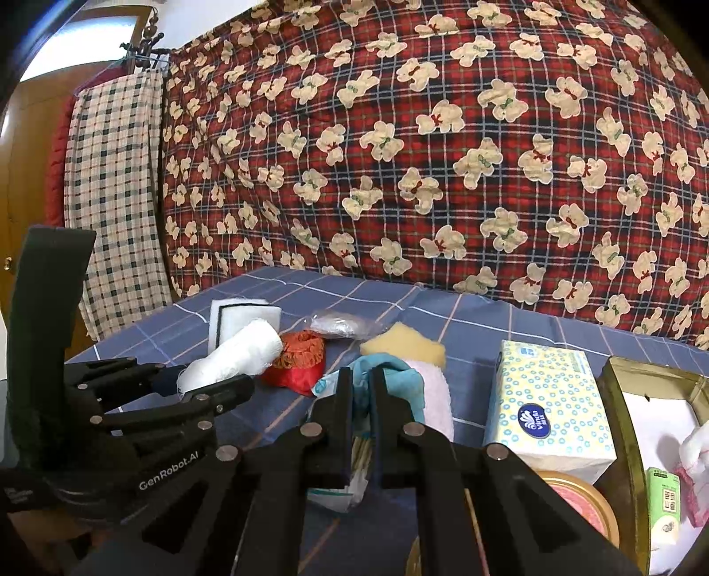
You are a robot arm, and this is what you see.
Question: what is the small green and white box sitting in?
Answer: a gold-edged box or tray

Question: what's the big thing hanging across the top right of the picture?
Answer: a red plaid fabric with bears on it

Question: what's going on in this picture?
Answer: a black robot gripper is reaching over a blue checked surface with cloths, a sponge and some packages on it, with a patterned fabric hanging behind.

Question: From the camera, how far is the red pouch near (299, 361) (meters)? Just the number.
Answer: 0.238

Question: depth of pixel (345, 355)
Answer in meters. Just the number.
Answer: 0.292

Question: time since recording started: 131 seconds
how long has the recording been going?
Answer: 131 seconds

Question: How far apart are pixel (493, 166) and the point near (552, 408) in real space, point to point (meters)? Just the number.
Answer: 0.336

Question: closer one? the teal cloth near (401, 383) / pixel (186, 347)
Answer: teal cloth near (401, 383)

